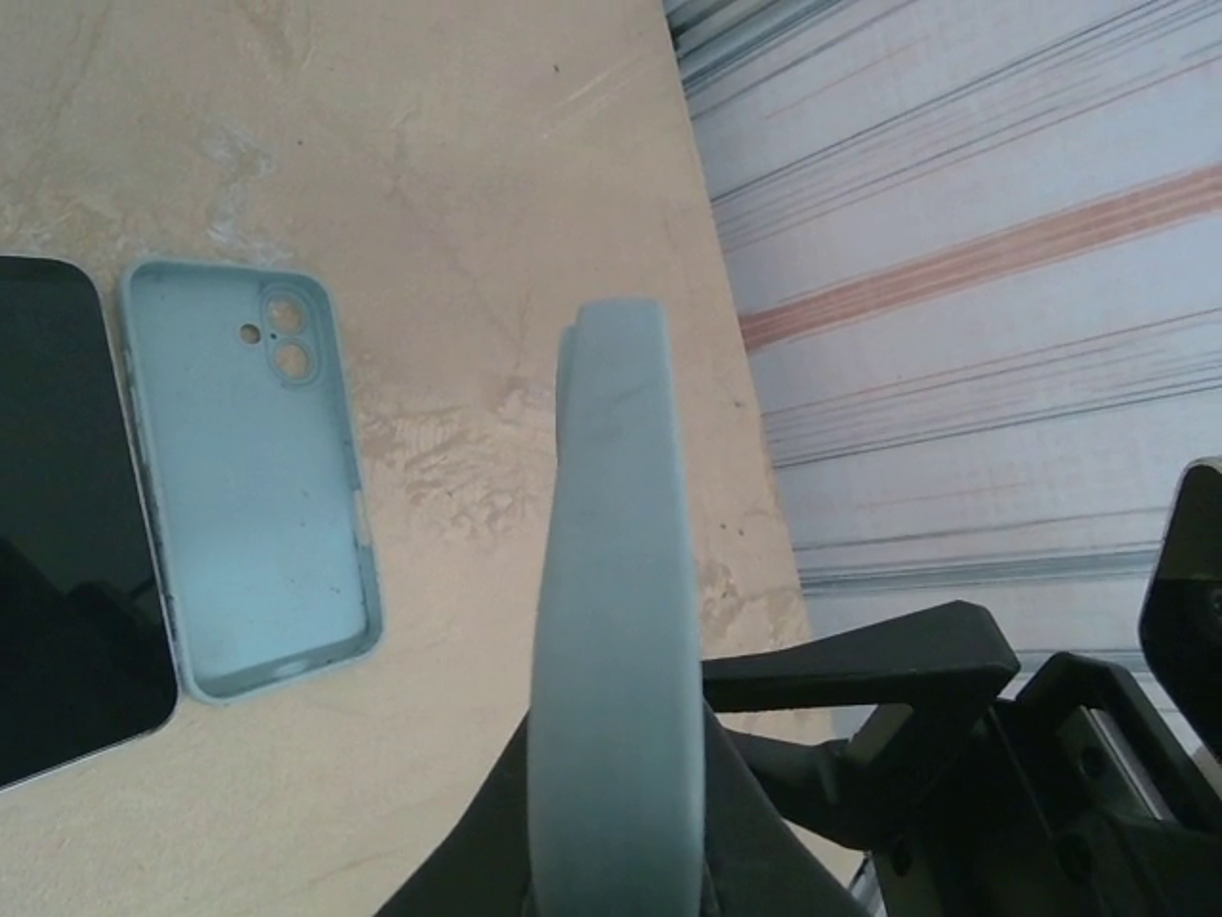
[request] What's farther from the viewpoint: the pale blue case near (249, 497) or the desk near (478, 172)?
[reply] The desk.
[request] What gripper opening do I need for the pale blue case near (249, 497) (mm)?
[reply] 78 millimeters.
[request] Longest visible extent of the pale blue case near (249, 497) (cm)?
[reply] 15.0 centimeters.
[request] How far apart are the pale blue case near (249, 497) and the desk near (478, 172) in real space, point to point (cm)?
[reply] 20.9 centimeters.
